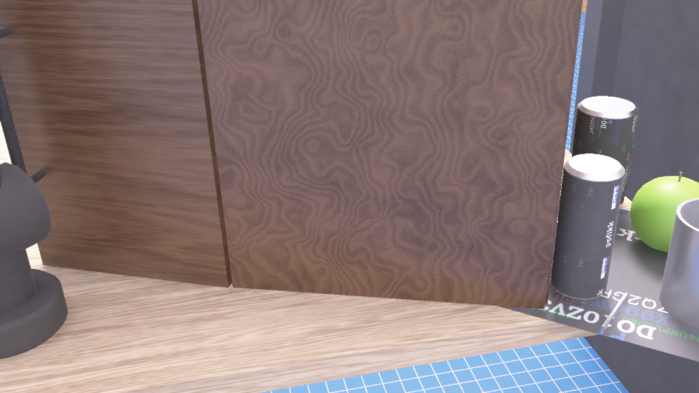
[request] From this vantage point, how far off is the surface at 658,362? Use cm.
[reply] 147.6
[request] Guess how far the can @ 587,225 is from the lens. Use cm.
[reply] 64.9
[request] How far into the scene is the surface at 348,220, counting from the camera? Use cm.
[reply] 67.0
